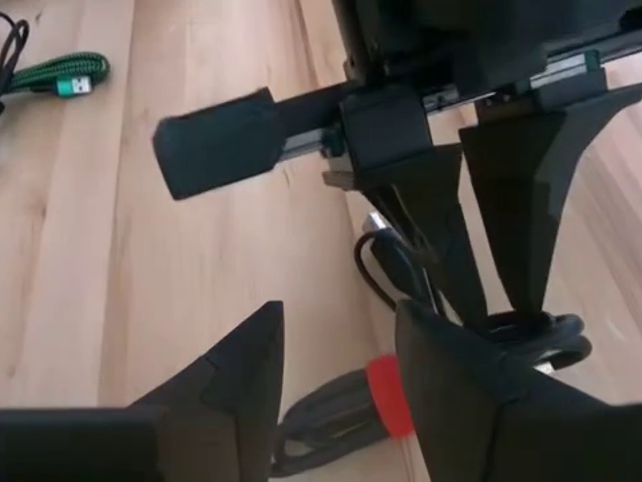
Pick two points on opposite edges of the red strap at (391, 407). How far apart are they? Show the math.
Actual size: about 2.9 cm
Edges: (379, 358), (399, 437)
Apparent size = sqrt((399 - 379)^2 + (437 - 358)^2) = 81 px
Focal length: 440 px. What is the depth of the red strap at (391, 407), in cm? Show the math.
Distance from the camera = focal length * actual size / apparent size = 440 * 2.9 / 81 = 15.8 cm
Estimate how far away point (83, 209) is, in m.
0.269
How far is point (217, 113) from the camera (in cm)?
10.9
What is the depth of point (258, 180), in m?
0.259
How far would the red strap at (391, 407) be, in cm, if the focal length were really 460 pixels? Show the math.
Distance from the camera = focal length * actual size / apparent size = 460 * 2.9 / 81 = 16.5 cm
